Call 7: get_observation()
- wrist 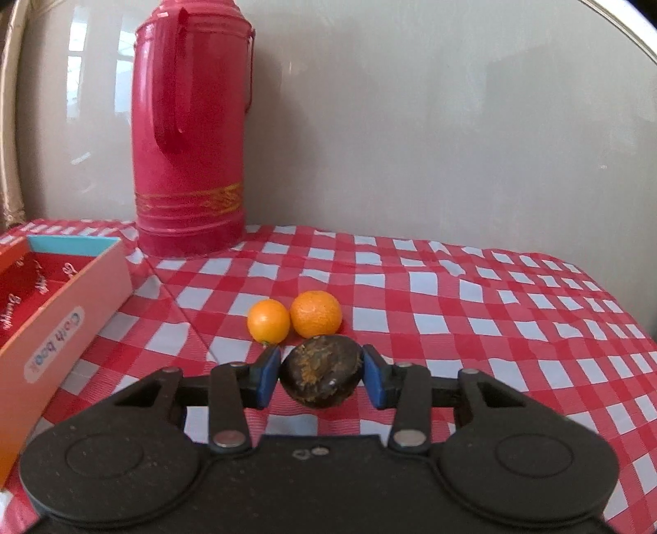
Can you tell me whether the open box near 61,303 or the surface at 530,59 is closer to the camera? the open box near 61,303
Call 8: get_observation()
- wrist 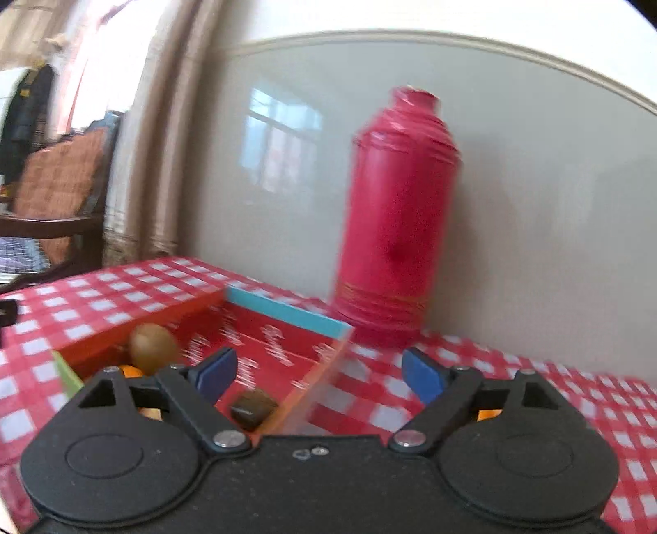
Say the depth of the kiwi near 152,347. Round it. 22 cm
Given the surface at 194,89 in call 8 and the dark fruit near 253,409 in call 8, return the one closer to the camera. the dark fruit near 253,409 in call 8
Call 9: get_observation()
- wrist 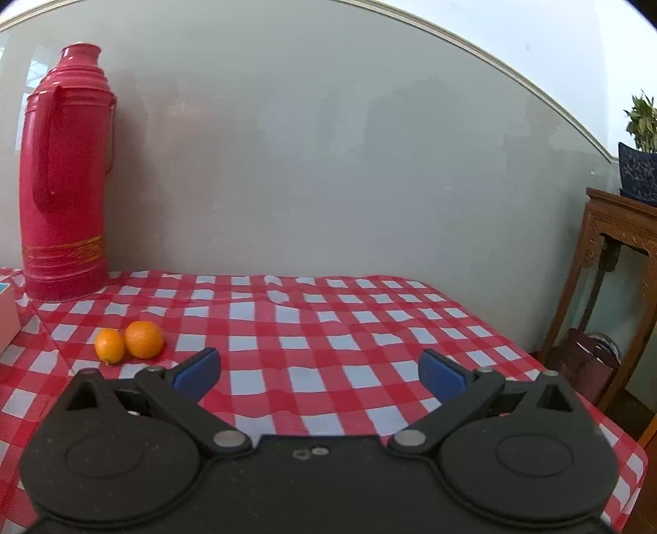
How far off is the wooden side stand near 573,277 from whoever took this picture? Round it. 65 cm
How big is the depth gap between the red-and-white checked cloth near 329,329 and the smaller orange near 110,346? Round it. 15 cm
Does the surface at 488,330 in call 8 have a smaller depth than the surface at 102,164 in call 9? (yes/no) no
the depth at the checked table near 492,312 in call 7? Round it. 28 cm
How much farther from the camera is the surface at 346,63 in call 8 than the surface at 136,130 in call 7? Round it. 23 cm
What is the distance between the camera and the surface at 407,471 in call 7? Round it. 5 cm
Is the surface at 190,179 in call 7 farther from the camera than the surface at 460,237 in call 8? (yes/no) no
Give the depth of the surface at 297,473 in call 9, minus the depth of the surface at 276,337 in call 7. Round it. -17 cm
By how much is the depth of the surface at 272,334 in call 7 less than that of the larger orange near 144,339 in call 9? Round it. 3 cm
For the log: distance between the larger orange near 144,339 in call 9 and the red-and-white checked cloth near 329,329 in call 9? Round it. 22 cm
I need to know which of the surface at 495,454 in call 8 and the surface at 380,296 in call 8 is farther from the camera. the surface at 380,296 in call 8
